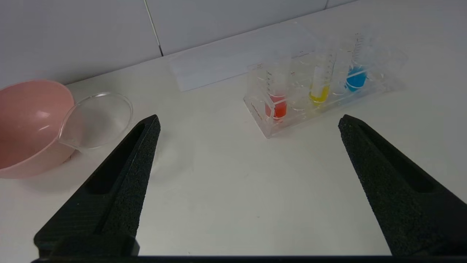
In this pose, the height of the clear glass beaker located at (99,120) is 10 cm.
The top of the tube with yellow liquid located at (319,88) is 11 cm above the table.
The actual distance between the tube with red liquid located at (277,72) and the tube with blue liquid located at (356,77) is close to 14 cm.
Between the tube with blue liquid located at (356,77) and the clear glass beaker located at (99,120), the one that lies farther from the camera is the tube with blue liquid.
